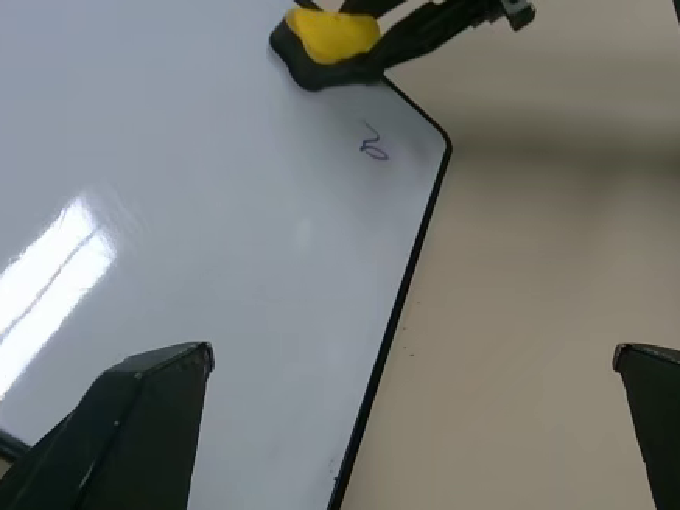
* **the yellow eraser estimated length:** 0.043 m
* **range to the yellow eraser:** 0.316 m
